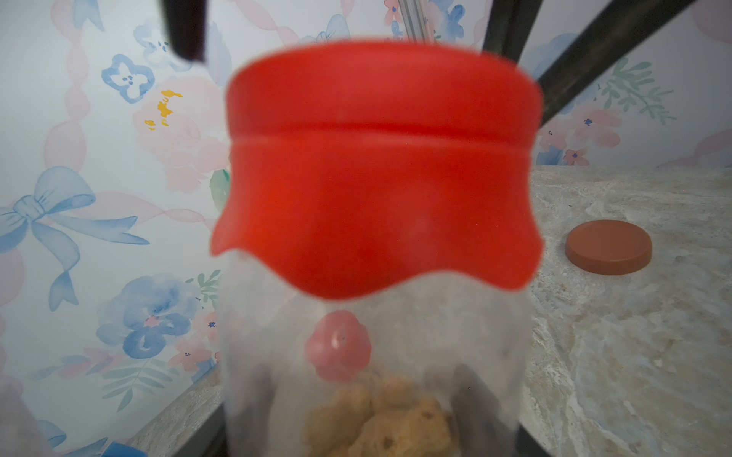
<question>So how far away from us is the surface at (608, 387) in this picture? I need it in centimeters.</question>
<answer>Somewhere near 24.1 centimetres.</answer>
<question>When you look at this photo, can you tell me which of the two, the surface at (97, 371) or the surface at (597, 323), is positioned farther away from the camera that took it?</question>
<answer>The surface at (97, 371) is more distant.</answer>
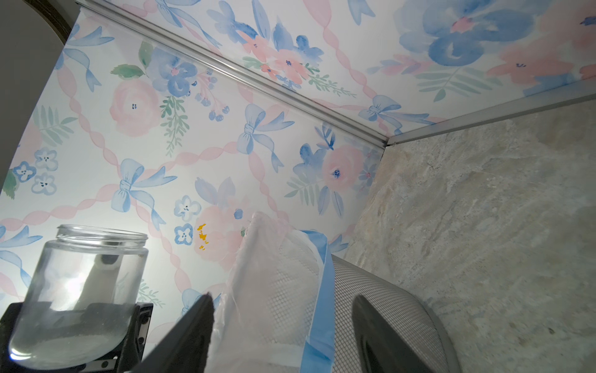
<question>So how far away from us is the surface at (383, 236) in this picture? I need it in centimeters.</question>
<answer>Somewhere near 46.6 centimetres.</answer>
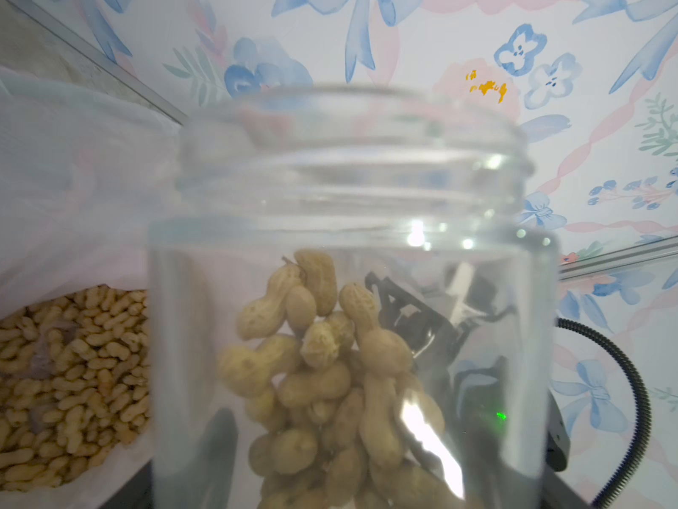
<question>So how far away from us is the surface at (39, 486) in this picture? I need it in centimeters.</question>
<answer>Somewhere near 28.8 centimetres.</answer>
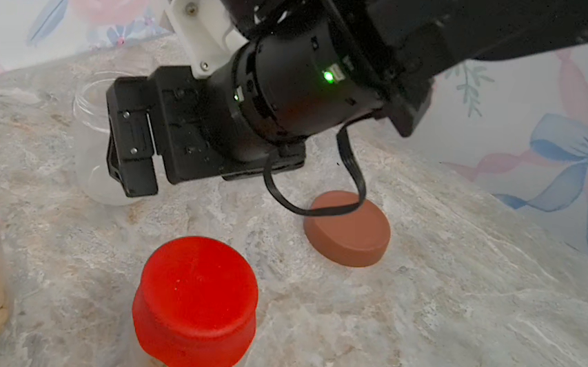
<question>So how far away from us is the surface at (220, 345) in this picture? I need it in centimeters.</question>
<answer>Somewhere near 23.7 centimetres.</answer>
